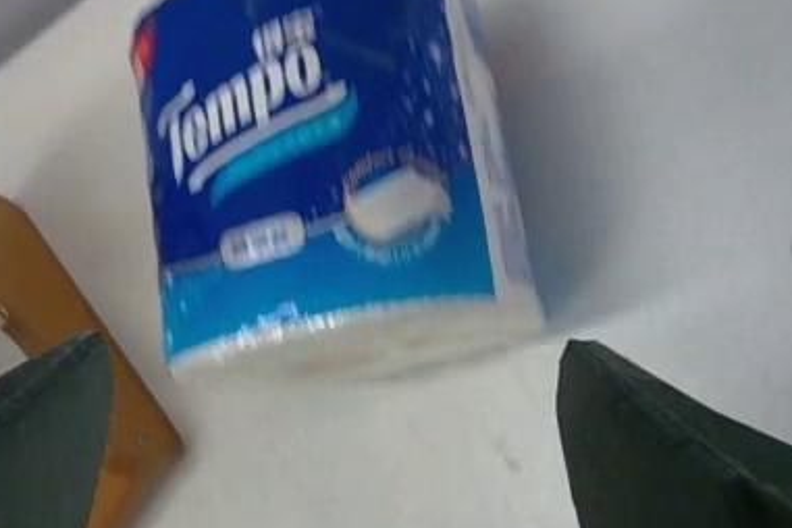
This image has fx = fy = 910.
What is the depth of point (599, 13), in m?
0.290
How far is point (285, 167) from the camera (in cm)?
23.1
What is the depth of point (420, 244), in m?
0.224
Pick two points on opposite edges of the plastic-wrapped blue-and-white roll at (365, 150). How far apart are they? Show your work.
Real size ≈ 9.9 cm
Edges: (152, 196), (497, 123)
Apparent size = √((497 − 152)² + (196 − 123)²) = 353 px
